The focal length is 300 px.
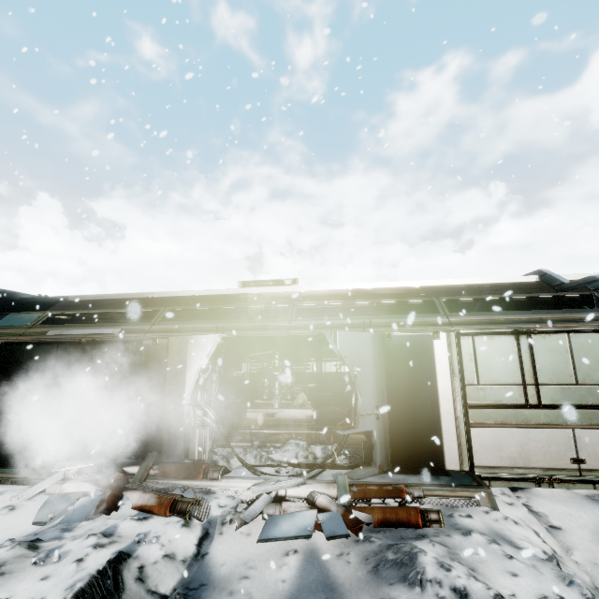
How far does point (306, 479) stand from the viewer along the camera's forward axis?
5527 mm

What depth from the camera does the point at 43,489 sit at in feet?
18.5

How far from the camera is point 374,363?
20.1ft

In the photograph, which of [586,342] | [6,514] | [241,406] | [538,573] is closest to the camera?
[538,573]

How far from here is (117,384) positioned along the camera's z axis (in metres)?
6.89

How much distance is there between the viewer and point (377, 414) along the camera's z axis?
5945mm

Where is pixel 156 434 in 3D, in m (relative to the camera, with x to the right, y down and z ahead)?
(-3.23, 3.06, 6.78)

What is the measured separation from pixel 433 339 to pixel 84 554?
642 centimetres

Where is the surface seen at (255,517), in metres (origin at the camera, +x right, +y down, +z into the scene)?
(-0.68, 3.38, 4.66)

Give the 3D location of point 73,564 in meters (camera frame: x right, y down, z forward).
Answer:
(-2.51, 2.94, 3.32)

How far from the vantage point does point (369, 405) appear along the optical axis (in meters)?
5.86

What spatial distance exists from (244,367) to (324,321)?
907cm

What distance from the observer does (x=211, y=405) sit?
6.85 metres

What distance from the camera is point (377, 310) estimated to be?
11.6 m

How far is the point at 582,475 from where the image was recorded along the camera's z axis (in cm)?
544

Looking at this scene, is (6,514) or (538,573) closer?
(538,573)

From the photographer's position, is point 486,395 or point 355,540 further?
point 486,395

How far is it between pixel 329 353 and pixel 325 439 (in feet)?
17.6

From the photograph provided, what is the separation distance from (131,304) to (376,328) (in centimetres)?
799

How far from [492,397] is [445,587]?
3.90 metres

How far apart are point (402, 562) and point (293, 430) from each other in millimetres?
7673

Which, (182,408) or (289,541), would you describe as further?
(182,408)

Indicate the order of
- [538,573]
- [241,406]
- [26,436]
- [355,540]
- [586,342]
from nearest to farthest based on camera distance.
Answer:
[538,573]
[355,540]
[586,342]
[26,436]
[241,406]
